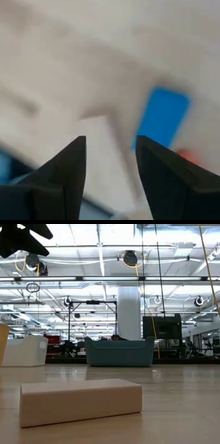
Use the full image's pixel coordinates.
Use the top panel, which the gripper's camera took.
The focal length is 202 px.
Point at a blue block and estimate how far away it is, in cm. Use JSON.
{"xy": [163, 117], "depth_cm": 15.8}
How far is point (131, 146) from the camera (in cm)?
20.1
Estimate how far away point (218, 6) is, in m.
0.126
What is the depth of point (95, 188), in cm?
25.0
